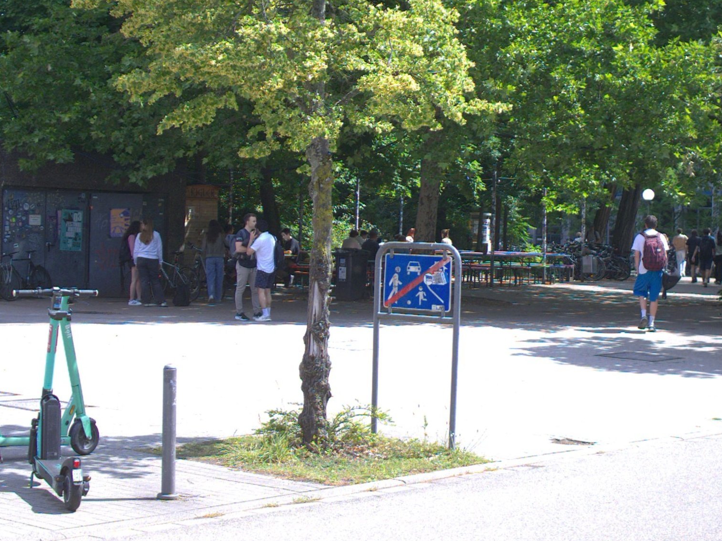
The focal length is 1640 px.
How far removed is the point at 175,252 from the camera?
31847 millimetres

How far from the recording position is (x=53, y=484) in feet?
33.2

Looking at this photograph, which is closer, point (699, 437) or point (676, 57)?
point (699, 437)

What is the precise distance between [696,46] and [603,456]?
610 inches

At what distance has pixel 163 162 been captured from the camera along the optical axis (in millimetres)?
31152

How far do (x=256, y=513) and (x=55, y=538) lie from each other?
56.4 inches

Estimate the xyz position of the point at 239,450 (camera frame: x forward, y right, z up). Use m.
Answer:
(12.06, -0.89, -1.32)

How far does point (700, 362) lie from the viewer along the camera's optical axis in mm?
22099

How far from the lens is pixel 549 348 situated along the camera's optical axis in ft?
75.7

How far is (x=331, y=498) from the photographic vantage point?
411 inches

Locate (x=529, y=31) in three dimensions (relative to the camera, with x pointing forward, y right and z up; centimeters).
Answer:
(2655, 274, 385)

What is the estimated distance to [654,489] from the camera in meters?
11.3

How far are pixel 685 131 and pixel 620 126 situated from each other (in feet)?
3.50

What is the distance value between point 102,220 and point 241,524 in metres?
25.5

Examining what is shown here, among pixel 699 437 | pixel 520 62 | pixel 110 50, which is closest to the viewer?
pixel 699 437

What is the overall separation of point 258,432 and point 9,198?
66.6 feet

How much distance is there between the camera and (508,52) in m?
26.8

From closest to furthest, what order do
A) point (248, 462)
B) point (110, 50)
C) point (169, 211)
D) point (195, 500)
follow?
1. point (195, 500)
2. point (248, 462)
3. point (110, 50)
4. point (169, 211)

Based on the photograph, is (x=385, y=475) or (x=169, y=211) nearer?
(x=385, y=475)

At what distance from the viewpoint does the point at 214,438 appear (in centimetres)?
1284

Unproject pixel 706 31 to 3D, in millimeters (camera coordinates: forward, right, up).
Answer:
(30077, 6336, 4361)

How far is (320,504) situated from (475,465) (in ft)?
6.86

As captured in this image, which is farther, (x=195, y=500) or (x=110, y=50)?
(x=110, y=50)
